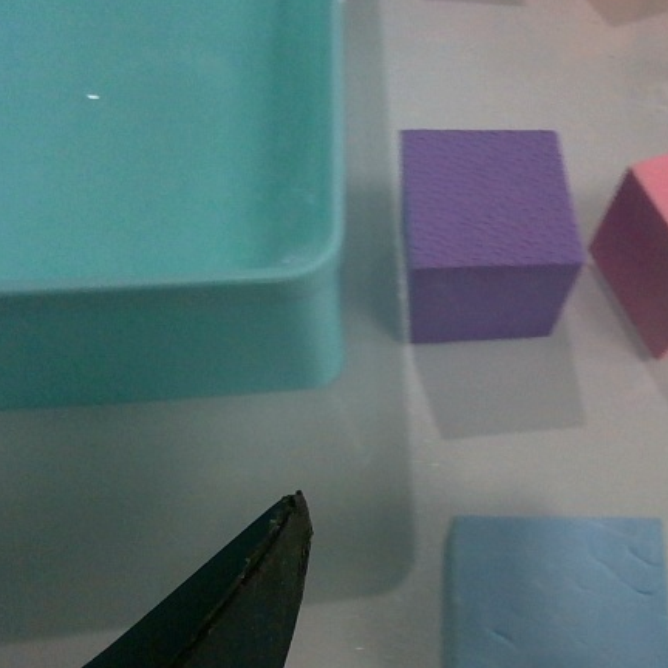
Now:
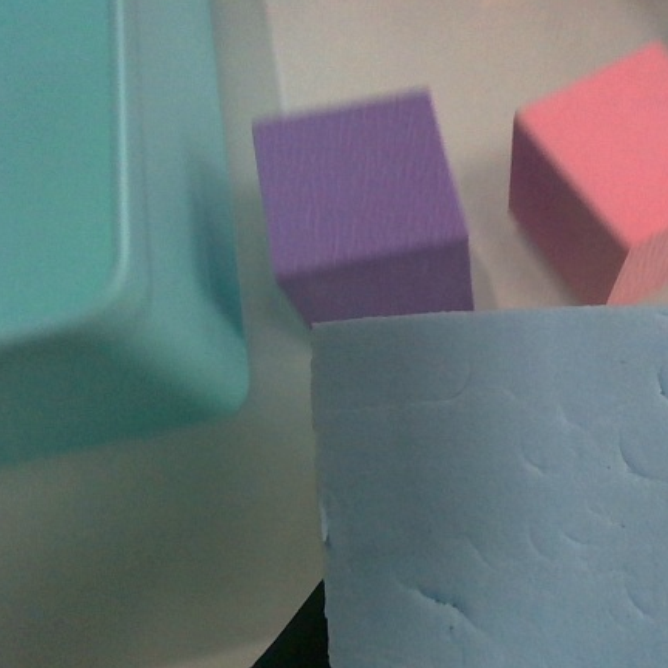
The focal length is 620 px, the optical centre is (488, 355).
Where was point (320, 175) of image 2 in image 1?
[460, 188]
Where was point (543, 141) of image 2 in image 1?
[651, 194]
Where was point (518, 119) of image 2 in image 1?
[631, 172]
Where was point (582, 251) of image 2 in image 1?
[663, 293]
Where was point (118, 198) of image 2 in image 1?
[330, 176]
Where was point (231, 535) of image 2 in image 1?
[305, 500]
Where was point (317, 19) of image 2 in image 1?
[427, 47]
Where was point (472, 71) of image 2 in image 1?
[562, 120]
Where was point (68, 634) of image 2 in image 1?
[140, 570]
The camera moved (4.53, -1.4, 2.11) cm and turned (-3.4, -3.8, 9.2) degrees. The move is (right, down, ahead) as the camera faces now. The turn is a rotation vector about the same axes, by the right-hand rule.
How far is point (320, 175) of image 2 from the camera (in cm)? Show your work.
Same point in image 1: (460, 188)
Lens distortion: small
With the camera's turn undone = (460, 188) rotated by (3.4, 3.8, -9.2) degrees = (471, 152)
Shift in x = 471 - 320 = 151 px
Pixels from centre = 471 - 488 = -17 px
Depth = (focal length * move right - pixels from centre * move ahead) / shift = (620 * 4.53 - (-17) * 2.11) / 151 = (2808.6 - (-35.87)) / 151 = 2844.47 / 151 = 18.8 cm
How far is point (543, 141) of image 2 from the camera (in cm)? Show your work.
Same point in image 1: (651, 194)
Lens distortion: small
With the camera's turn undone = (651, 194) rotated by (3.4, 3.8, -9.2) degrees = (667, 122)
Shift in x = 667 - 543 = 124 px
Pixels from centre = 667 - 488 = 179 px
Depth = (focal length * move right - pixels from centre * move ahead) / shift = (620 * 4.53 - 179 * 2.11) / 124 = (2808.6 - 377.69) / 124 = 2430.91 / 124 = 19.6 cm
